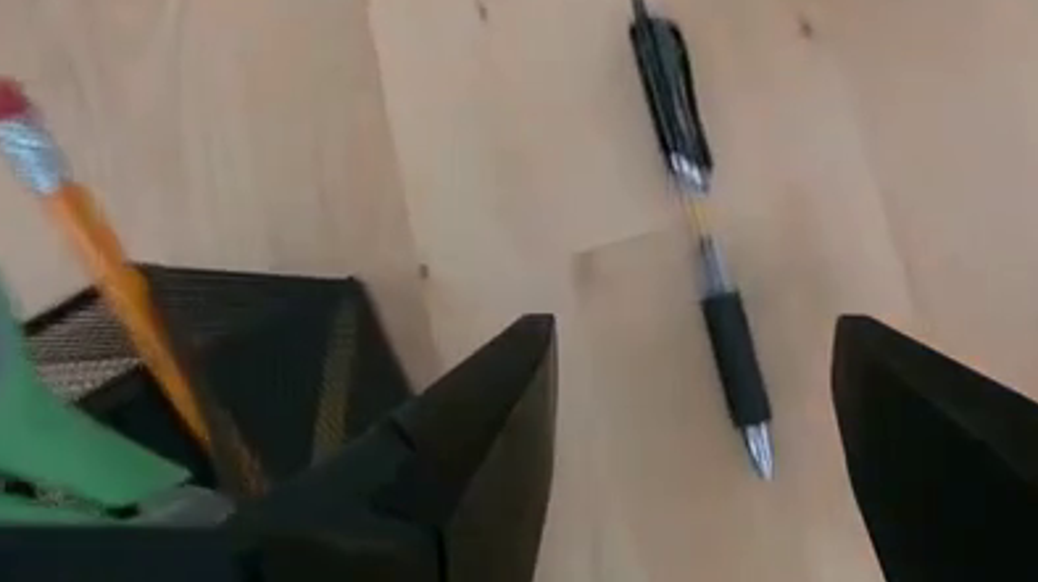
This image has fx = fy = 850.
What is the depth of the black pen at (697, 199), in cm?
25.0
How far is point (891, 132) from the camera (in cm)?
24.7
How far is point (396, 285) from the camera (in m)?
0.265
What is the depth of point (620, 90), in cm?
26.1
